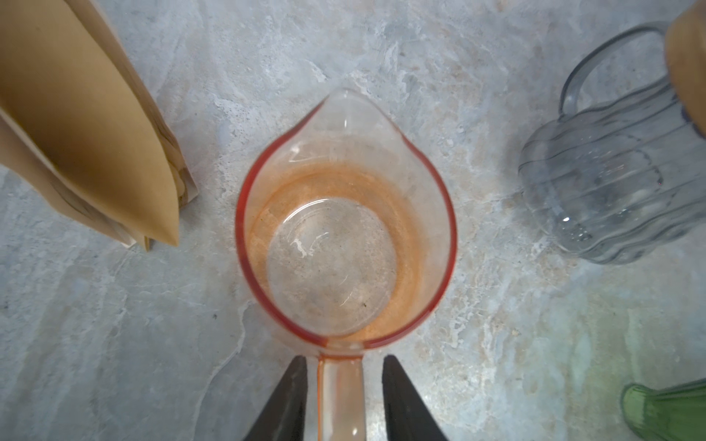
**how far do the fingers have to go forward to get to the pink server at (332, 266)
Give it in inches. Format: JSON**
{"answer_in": 2.9}

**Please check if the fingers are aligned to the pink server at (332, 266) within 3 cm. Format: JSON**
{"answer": true}

